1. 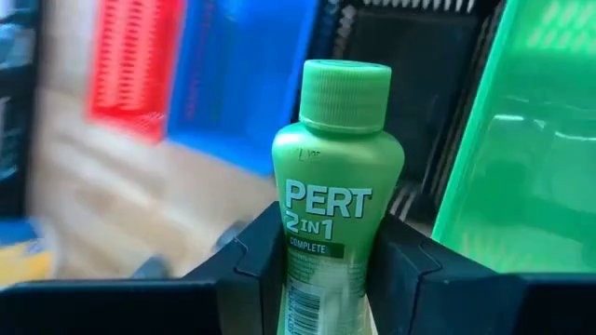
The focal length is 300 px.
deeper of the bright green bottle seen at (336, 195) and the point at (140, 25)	The point at (140, 25).
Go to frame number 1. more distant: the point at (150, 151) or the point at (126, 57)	The point at (150, 151).
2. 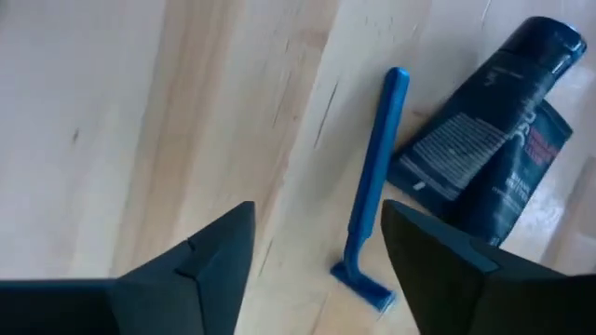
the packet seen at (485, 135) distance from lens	14.5 centimetres.
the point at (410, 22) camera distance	15.5 centimetres.
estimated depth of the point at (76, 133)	13.9 centimetres.
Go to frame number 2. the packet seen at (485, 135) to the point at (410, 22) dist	6.8 centimetres.
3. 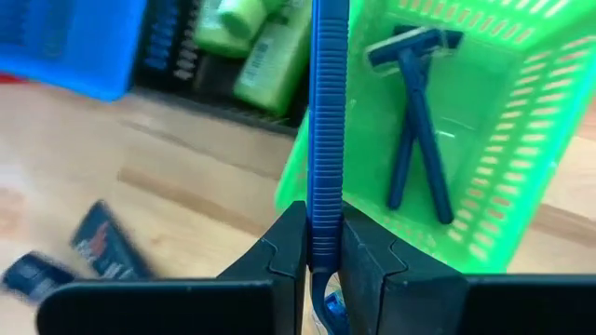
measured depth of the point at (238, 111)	18.8 centimetres.
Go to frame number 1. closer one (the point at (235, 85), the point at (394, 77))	The point at (394, 77).
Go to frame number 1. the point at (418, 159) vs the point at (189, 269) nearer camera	The point at (418, 159).
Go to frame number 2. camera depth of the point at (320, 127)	15.7 centimetres.
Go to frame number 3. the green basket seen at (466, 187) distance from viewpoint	18.7 centimetres.
